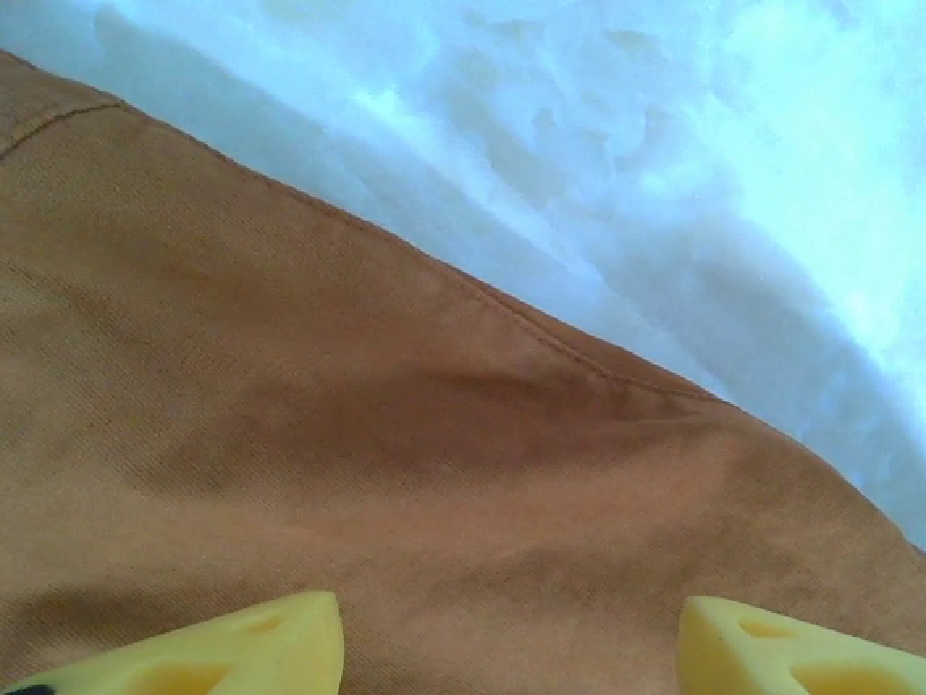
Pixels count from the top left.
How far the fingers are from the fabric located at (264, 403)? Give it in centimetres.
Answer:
6.9
